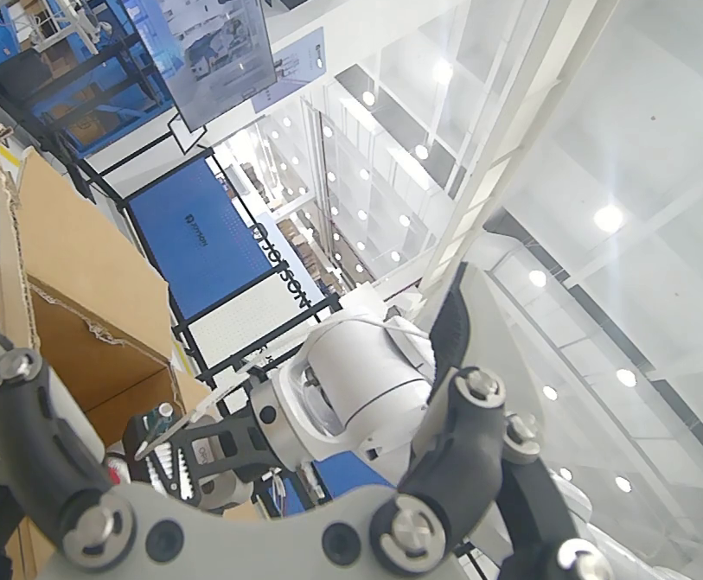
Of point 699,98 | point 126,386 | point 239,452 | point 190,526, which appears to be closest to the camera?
point 190,526

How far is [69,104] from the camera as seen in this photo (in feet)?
7.891

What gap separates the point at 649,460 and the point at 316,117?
20.567 feet

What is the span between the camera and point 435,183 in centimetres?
587.7

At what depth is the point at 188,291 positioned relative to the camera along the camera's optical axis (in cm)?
251.9

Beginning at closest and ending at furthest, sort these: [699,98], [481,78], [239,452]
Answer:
[239,452] → [699,98] → [481,78]

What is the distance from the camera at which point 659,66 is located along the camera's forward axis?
3580mm

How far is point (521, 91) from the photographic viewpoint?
3.835m

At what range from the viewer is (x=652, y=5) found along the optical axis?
11.383 feet

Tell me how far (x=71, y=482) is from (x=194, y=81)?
105.23 inches

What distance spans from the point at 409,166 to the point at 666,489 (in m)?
5.175

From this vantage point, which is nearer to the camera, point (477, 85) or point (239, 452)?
point (239, 452)

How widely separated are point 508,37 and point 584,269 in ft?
8.929

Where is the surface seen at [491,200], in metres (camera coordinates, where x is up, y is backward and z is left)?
(1.137, -5.639, -1.751)

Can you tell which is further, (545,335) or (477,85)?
(545,335)

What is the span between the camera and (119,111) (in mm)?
2745

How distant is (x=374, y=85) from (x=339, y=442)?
18.593ft

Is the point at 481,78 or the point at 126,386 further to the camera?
the point at 481,78

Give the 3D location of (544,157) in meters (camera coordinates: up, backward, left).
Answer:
(1.444, -4.871, -2.074)

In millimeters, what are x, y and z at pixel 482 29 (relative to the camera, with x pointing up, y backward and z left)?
(2559, -4157, -1302)

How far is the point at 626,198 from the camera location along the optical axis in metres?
4.377

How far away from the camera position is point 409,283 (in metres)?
7.290

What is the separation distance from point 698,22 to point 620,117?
889 mm
